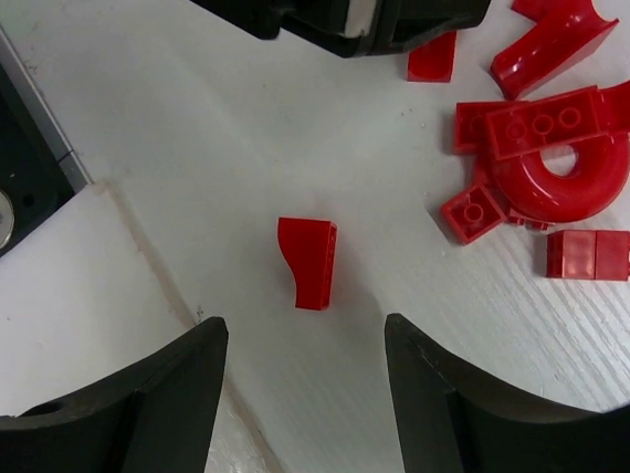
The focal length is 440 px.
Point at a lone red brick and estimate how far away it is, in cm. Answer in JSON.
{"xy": [311, 263], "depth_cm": 15.6}
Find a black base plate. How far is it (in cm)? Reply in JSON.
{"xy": [8, 166], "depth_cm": 19.0}
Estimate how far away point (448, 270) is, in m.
0.159
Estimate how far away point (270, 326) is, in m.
0.173
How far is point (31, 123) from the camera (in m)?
0.194
